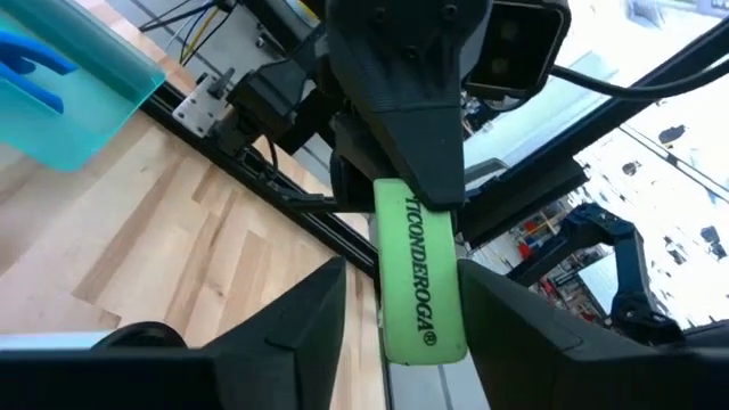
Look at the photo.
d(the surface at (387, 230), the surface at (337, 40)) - 7 cm
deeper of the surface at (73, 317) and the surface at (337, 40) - the surface at (73, 317)
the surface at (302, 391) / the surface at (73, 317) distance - 33 cm
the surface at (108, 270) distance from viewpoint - 34 cm
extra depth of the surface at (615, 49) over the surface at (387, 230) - 337 cm
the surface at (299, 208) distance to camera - 60 cm
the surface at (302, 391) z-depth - 6 cm
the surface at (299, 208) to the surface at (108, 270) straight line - 30 cm
